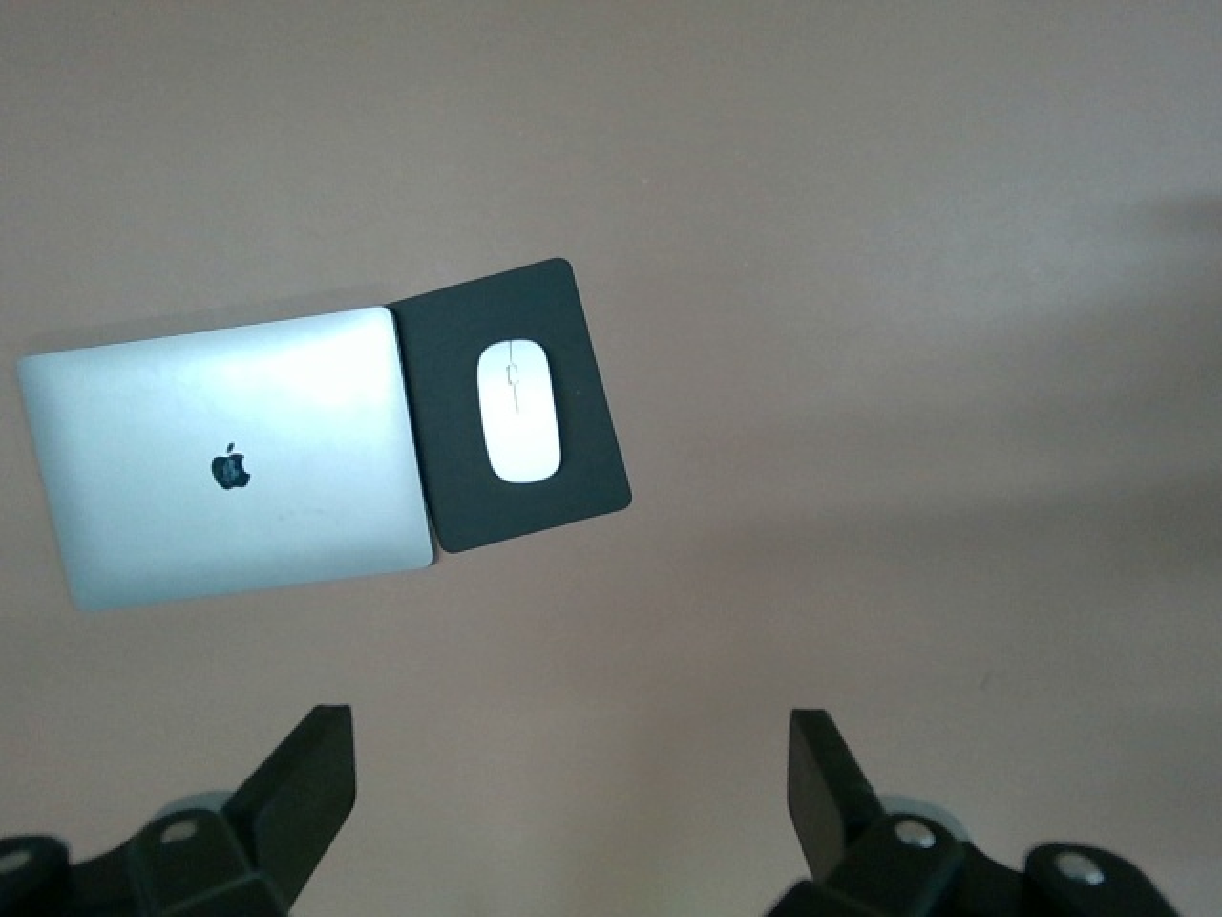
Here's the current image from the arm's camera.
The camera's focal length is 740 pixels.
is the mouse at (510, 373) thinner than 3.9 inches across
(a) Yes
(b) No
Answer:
(a)
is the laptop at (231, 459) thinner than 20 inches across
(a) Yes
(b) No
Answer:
(a)
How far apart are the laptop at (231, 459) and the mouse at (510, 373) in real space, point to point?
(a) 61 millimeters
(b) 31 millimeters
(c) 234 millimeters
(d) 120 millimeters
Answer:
(c)
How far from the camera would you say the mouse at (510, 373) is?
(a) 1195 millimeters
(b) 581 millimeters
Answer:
(b)
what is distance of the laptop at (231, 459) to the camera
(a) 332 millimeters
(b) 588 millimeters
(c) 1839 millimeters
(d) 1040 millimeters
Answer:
(b)
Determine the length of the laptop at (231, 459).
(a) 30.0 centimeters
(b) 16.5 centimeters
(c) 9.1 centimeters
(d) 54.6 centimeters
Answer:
(a)
